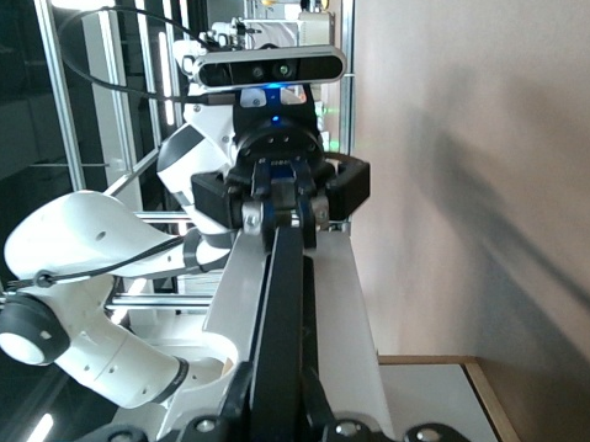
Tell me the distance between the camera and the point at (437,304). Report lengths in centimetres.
The camera is 51.7 centimetres from the point at (437,304).
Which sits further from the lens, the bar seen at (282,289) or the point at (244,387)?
It would be the bar seen at (282,289).
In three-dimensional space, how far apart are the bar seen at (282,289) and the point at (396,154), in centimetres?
Looks like 60.5 centimetres.
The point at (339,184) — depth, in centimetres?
I'd estimate 29.7 centimetres.
